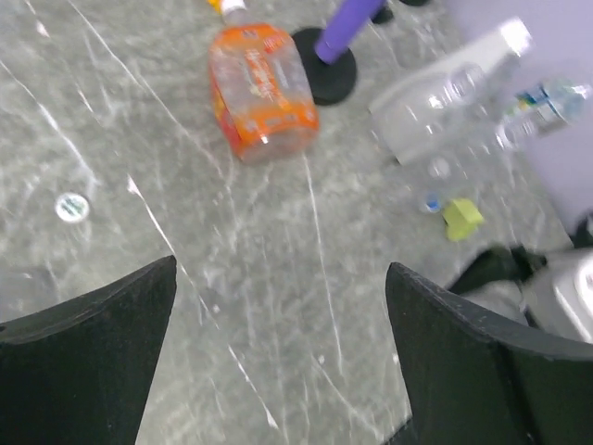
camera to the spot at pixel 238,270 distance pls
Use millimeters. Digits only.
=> 420
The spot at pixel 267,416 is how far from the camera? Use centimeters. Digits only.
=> 40
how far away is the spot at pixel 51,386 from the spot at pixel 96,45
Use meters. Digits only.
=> 0.44
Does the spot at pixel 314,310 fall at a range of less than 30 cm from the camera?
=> nope
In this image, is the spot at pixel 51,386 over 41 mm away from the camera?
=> yep
